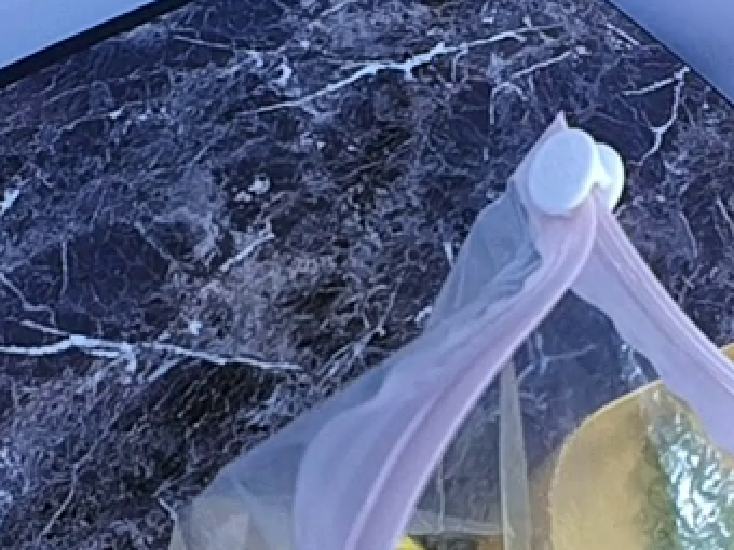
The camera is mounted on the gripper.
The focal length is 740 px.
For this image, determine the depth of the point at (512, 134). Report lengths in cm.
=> 55.2 centimeters
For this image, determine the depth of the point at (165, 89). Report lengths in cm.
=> 48.7 centimeters
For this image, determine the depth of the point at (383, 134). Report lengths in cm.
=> 51.5 centimeters
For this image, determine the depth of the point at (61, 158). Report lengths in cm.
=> 43.6 centimeters
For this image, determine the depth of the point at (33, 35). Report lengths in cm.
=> 47.8 centimeters
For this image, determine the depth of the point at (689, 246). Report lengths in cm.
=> 54.0 centimeters
